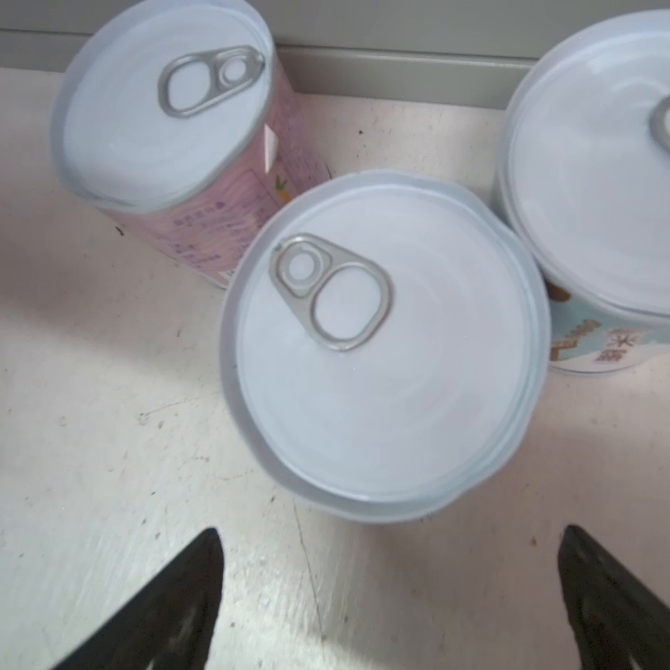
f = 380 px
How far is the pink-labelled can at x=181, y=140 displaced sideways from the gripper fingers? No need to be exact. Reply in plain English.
Probably 57 mm left.

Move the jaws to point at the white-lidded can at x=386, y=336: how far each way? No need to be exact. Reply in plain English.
The offset is 1 mm right and 48 mm up.

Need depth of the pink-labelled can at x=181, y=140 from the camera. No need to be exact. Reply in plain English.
Looks like 108 mm.

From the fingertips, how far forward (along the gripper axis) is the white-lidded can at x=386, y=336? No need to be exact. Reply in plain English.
14 mm or so.

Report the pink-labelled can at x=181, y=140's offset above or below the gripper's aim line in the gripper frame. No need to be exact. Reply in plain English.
The TCP, moving up or down in the gripper's frame to center on the pink-labelled can at x=181, y=140, needs to go 85 mm up.

